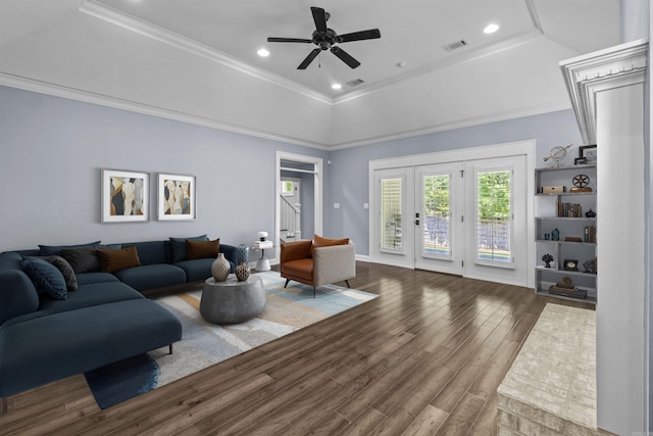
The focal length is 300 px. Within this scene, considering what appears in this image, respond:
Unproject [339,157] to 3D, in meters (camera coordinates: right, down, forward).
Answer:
(0.33, -1.57, 7.78)

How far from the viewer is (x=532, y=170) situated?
490 centimetres

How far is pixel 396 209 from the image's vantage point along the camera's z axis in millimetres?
6668

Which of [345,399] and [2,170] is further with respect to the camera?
[2,170]

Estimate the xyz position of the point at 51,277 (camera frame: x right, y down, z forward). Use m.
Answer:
(-2.58, 0.56, 2.80)

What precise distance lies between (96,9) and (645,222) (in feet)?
16.7

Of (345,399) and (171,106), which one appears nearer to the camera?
(345,399)

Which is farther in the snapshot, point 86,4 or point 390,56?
point 390,56

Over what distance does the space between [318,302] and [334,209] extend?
4.06 meters

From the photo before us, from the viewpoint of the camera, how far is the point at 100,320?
2.33m

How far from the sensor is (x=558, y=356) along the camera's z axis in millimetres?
2326

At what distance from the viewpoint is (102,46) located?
12.3 ft

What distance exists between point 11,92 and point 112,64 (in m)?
1.23

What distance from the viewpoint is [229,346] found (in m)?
2.80

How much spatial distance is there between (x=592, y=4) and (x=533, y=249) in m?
3.50

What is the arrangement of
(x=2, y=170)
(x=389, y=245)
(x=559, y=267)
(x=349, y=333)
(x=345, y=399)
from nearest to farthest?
(x=345, y=399), (x=349, y=333), (x=2, y=170), (x=559, y=267), (x=389, y=245)

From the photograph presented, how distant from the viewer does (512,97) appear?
15.9 feet

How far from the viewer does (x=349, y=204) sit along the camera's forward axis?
7.56m

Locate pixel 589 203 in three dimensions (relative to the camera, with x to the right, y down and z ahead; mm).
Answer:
(3897, -212, 4426)

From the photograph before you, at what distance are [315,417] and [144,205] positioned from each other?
4.39 m

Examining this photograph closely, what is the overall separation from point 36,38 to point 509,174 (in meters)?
6.85

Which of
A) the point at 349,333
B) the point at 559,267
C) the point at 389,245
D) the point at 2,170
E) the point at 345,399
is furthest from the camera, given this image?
the point at 389,245

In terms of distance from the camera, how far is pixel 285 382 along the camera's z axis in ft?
7.43
